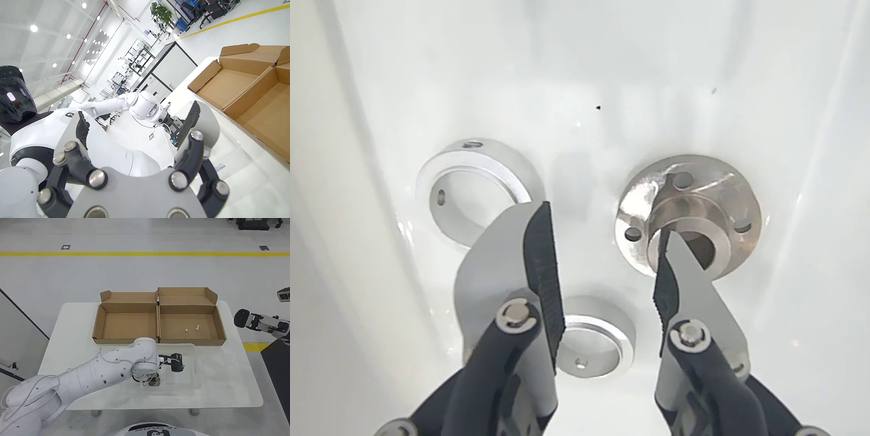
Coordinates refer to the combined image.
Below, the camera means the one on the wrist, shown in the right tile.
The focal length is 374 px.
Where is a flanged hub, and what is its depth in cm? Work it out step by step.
Location: (708, 194)
Edge pixels: (617, 211), (761, 220)
Apparent size = √((761 − 617)² + (220 − 211)²) = 144 px
True size ≈ 5.5 cm
Distance from the camera = focal length × true size ÷ apparent size = 374 × 5.5 ÷ 144 = 14.3 cm
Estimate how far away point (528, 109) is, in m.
0.136
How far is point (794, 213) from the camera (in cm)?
14.7
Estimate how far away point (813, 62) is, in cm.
11.7
